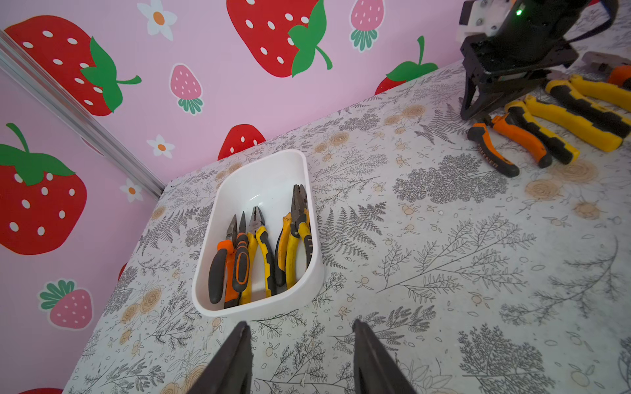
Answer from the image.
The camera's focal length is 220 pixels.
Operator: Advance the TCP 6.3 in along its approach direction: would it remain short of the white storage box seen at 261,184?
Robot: Yes
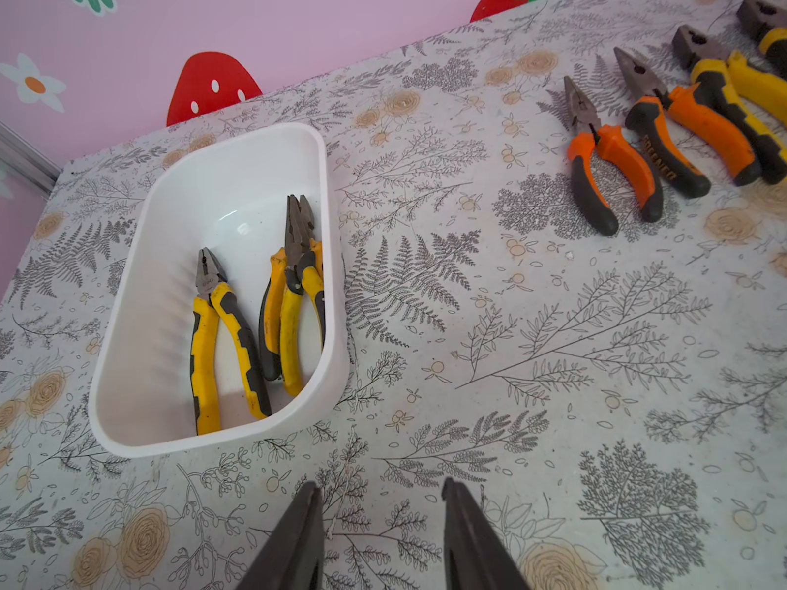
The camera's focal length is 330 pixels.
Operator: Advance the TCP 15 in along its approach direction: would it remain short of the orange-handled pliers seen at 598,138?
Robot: No
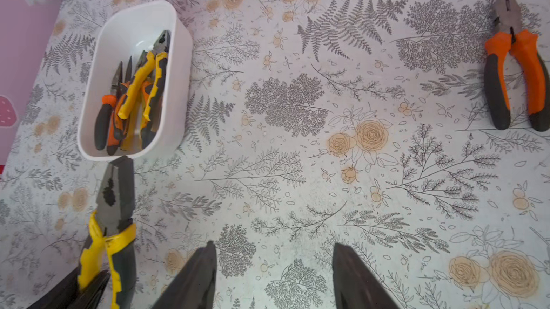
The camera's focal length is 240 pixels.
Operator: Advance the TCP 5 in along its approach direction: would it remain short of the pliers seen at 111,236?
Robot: No
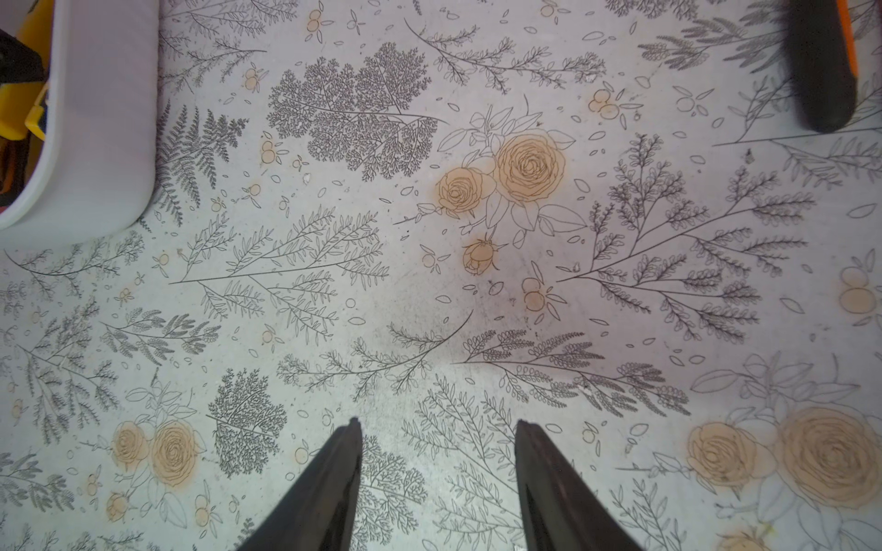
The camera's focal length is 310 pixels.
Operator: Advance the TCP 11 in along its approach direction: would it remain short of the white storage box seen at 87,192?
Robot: No
